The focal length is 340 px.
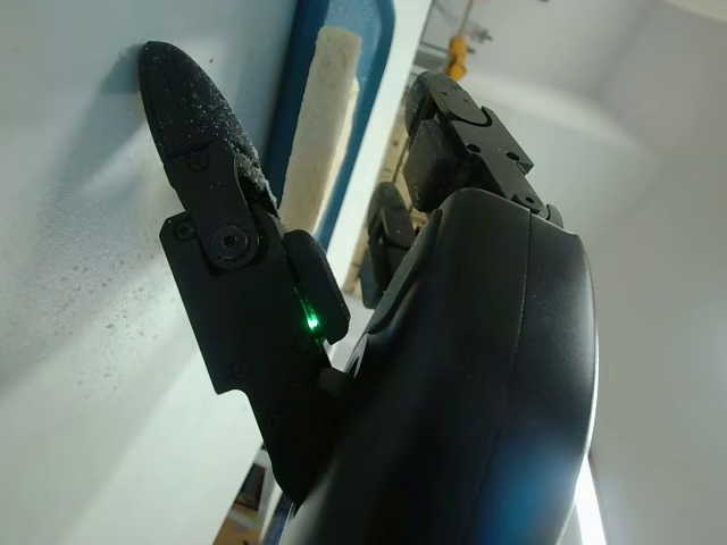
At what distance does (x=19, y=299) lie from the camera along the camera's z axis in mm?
76

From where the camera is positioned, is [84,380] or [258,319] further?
[84,380]

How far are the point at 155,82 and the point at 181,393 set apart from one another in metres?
0.156

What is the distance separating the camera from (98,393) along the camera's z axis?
116 mm

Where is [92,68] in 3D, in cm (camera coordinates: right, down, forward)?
(-5.6, -4.3, 7.2)

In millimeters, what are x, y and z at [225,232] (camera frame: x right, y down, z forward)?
(-28, -8, 74)

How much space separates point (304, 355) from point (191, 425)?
0.598ft

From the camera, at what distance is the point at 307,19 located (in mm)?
145

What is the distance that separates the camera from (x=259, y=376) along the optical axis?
7.2cm

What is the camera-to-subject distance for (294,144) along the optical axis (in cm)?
13.2

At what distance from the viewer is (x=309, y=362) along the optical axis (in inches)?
2.89

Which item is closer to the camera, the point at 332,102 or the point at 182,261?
the point at 182,261

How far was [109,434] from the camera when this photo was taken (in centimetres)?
13.1

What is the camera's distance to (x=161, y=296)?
0.131 m

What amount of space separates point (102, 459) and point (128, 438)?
0.014 m

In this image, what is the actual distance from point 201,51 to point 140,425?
152mm

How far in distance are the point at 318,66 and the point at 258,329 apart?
0.096 m

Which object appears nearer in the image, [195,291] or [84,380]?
[195,291]

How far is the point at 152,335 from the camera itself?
0.442 ft

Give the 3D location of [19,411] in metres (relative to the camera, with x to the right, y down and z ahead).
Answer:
(-0.087, 0.037, 0.086)
